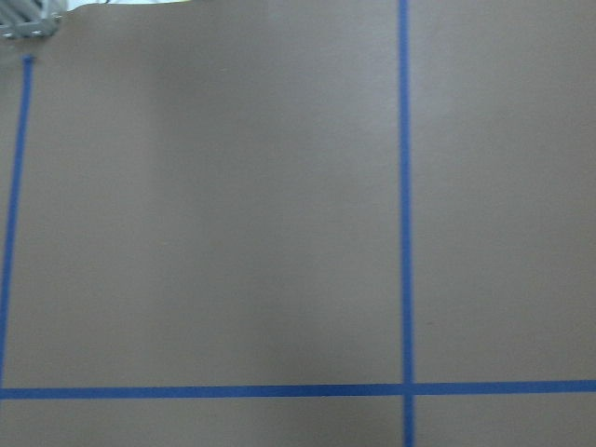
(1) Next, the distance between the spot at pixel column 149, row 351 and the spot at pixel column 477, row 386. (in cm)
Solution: About 30.5 centimeters, straight-line.
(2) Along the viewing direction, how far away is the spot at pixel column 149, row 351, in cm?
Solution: Close to 41.5 centimeters.
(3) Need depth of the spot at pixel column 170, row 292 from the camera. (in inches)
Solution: About 16.6 inches from the camera.
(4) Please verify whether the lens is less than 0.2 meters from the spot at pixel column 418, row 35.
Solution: no
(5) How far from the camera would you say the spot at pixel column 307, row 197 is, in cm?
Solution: I'd say 42.4 centimeters.
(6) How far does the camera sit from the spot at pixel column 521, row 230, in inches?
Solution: Depth: 15.8 inches.
